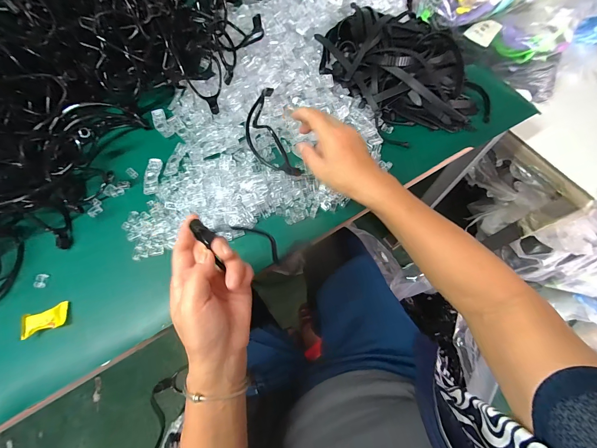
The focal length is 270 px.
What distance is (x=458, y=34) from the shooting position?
1.790 ft

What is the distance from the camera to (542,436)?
0.198m

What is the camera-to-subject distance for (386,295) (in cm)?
51.0

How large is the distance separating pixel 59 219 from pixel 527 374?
1.908 feet

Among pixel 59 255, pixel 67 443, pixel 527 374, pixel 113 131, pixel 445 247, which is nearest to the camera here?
pixel 527 374

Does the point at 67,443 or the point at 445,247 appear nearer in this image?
the point at 445,247

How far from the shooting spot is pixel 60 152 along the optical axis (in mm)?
399

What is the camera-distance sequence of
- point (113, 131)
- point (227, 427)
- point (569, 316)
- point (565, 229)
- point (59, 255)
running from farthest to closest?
point (569, 316)
point (565, 229)
point (113, 131)
point (59, 255)
point (227, 427)

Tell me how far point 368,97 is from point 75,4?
0.498m

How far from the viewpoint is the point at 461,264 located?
0.284 m

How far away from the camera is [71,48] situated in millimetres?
434

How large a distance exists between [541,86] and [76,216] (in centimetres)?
86.4

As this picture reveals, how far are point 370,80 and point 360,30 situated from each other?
0.099m

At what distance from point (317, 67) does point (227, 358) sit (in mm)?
452

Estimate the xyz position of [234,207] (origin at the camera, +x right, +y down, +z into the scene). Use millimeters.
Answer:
(-89, -23, 383)

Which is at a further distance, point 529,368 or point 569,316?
point 569,316

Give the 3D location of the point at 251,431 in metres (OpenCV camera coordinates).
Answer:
(-0.058, 0.256, 0.335)

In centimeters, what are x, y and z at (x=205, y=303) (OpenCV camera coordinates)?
(-8.0, 6.8, 23.3)

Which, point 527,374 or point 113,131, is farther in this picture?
point 113,131

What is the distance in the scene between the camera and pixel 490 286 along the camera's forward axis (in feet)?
0.888

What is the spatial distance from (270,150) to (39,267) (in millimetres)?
360

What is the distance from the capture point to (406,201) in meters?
0.304

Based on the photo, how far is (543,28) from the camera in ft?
1.636
